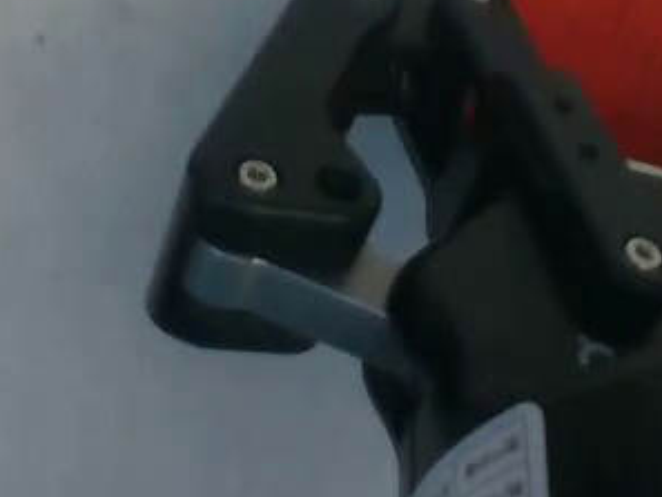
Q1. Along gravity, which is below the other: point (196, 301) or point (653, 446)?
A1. Point (196, 301)

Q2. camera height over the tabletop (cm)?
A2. Roughly 23.6 centimetres

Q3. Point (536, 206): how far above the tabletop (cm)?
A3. Roughly 11.6 centimetres

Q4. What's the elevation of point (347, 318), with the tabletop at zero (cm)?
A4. Roughly 12.3 centimetres

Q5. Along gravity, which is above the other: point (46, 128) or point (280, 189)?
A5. Point (280, 189)

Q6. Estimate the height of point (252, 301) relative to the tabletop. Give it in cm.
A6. Roughly 12.0 centimetres

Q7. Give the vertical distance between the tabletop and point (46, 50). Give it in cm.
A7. Roughly 0.0 centimetres

